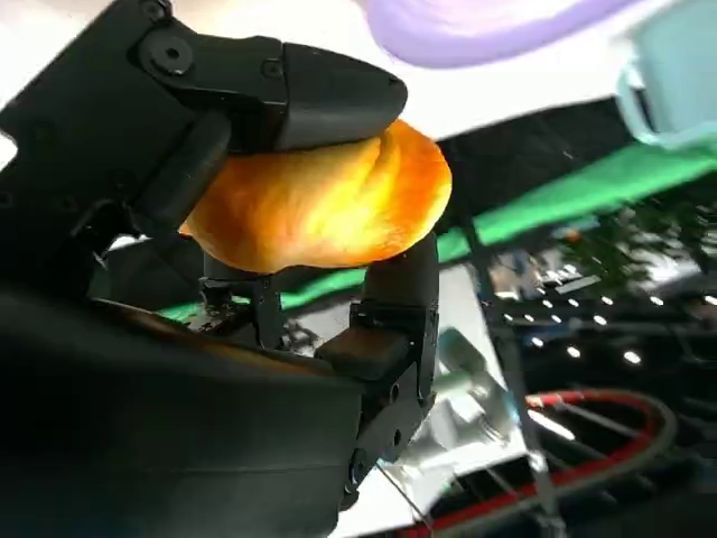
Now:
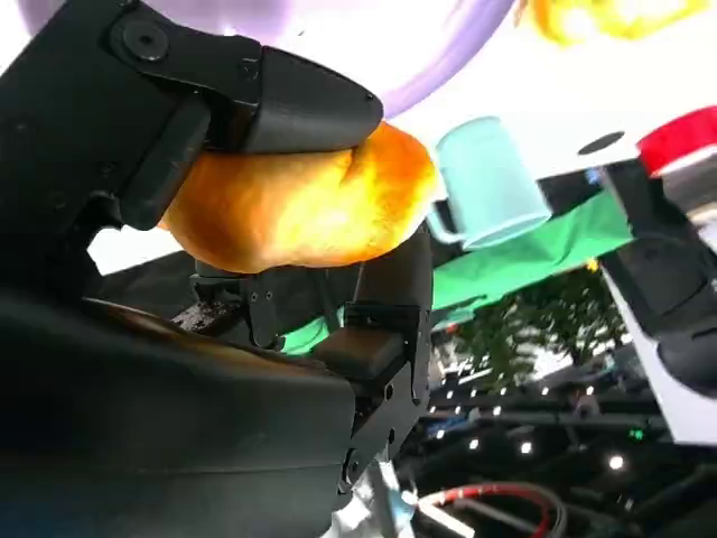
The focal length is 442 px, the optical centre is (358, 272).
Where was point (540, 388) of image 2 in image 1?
[652, 298]
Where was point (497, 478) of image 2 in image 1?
[600, 385]
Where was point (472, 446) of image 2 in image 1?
[573, 355]
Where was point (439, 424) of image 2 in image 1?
[537, 332]
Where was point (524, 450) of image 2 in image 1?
[631, 359]
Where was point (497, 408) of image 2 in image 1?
[603, 318]
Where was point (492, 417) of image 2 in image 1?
[596, 327]
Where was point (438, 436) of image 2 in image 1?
[537, 344]
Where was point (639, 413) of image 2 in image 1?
out of view
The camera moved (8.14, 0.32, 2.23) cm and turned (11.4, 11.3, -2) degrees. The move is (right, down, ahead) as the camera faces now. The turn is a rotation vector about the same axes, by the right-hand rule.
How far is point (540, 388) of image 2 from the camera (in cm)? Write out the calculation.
Same point in image 1: (652, 298)
Lens distortion: small
Without the rotation = (652, 298) rotated by (-11.4, -11.3, 2) degrees = (544, 390)
Parallax in x = 544 − 540 = 4 px, too small to triangulate
Estimated depth ≈ 480.4 cm
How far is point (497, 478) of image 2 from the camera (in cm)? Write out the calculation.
Same point in image 1: (600, 385)
Lens distortion: small
Without the rotation = (600, 385) rotated by (-11.4, -11.3, 2) degrees = (504, 478)
Parallax in x = 504 − 497 = 7 px, too small to triangulate
Estimated depth ≈ 489.4 cm
